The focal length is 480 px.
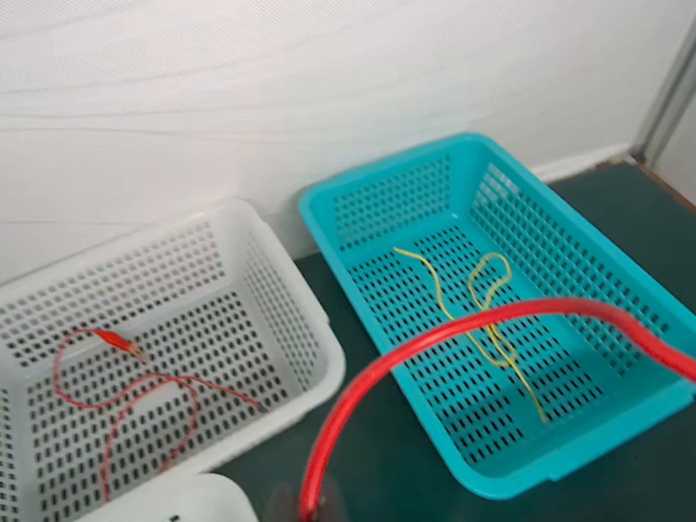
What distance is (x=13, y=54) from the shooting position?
0.360 m

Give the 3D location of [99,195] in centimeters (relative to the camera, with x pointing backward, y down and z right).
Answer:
(-48.3, -6.5, -26.5)

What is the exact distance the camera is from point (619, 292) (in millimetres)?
503

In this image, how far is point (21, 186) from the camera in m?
0.441

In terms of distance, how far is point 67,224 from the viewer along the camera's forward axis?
1.619ft

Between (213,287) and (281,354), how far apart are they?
0.414 feet

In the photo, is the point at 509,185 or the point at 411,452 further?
the point at 509,185

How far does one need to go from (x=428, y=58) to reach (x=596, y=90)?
0.281 m

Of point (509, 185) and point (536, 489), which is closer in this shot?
point (536, 489)

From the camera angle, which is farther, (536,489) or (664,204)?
(664,204)

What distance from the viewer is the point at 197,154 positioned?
493 mm

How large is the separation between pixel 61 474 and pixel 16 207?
0.254 meters

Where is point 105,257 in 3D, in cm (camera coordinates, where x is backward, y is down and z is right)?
(-50.1, -0.5, -26.7)

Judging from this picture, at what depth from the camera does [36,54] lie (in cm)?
36.7

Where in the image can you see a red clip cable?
(115, 341)

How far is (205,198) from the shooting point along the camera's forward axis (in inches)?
21.28

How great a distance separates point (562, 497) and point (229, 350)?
0.351 metres

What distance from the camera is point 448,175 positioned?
637 millimetres
